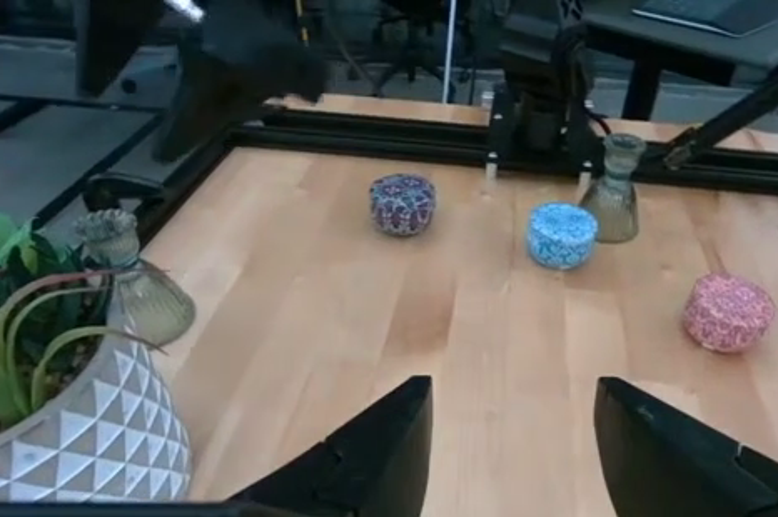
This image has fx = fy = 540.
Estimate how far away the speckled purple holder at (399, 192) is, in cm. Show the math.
Real size: about 6.0 cm
Opposite edges: (371, 205), (434, 205)
Apparent size = 434 - 371 = 63 px
Depth = focal length * real size / apparent size = 540 * 6.0 / 63 = 51.4 cm
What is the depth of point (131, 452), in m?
0.26
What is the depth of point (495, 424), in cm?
37.6
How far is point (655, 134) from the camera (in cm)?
74.4
